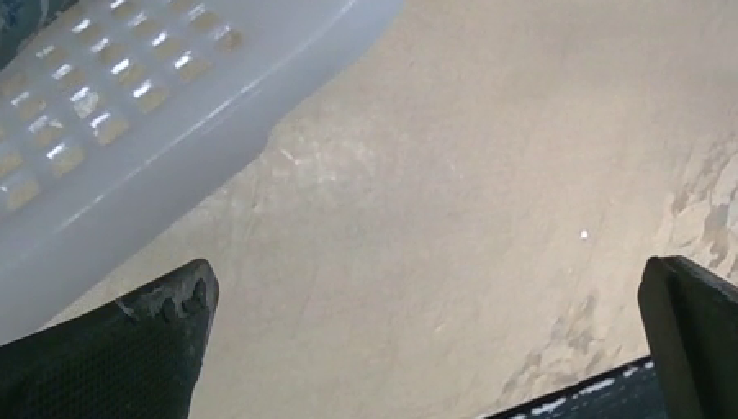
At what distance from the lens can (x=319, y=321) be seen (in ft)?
1.012

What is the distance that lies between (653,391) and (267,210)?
1.014 feet

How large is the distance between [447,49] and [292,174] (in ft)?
0.271

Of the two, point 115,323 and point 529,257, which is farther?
point 529,257

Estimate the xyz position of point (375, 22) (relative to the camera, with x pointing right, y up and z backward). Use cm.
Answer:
(0.2, 4.2, -15.6)

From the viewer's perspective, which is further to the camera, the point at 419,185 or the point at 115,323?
the point at 419,185

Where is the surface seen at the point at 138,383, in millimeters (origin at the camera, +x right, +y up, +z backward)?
(-36, -28, -122)

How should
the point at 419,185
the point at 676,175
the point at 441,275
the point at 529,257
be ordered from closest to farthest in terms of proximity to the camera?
the point at 419,185 < the point at 441,275 < the point at 529,257 < the point at 676,175

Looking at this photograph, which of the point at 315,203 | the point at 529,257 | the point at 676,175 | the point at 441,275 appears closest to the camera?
the point at 315,203

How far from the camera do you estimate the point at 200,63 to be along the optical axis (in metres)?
0.158

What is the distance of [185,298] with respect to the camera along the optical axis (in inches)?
5.54

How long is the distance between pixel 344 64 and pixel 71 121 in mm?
61

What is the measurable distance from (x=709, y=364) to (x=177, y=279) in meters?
0.097

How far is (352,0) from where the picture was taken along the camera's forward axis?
0.152 meters

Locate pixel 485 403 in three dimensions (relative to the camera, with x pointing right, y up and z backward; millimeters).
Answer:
(63, -103, -378)

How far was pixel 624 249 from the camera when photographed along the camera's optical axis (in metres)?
0.394

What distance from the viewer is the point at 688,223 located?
41.6 cm

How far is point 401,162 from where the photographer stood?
30.0 centimetres

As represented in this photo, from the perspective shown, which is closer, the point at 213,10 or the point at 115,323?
the point at 115,323

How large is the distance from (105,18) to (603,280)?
0.303 m

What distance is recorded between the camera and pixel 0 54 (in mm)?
162

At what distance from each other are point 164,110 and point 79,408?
6.8 cm

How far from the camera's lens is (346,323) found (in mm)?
315
